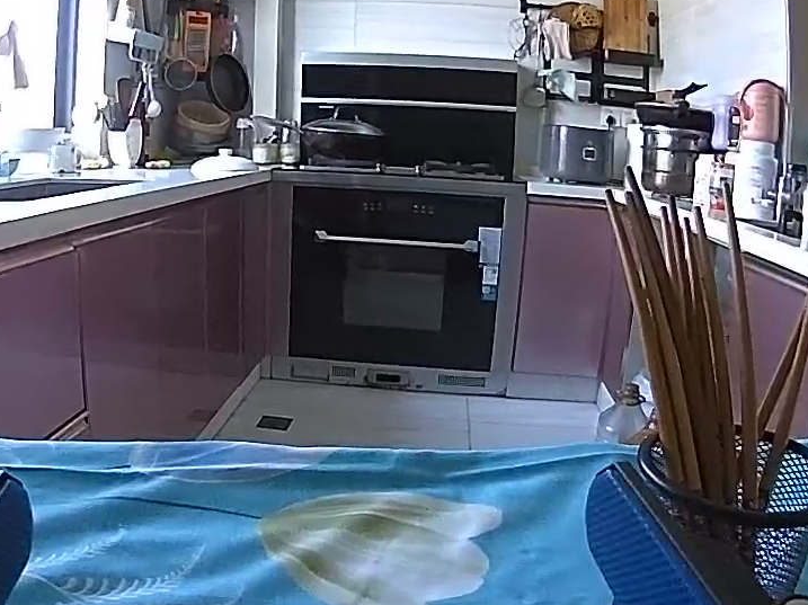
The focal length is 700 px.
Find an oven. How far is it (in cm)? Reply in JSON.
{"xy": [397, 269], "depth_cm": 244.2}
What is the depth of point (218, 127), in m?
2.81
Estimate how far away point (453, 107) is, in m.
2.67
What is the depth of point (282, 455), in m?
0.42
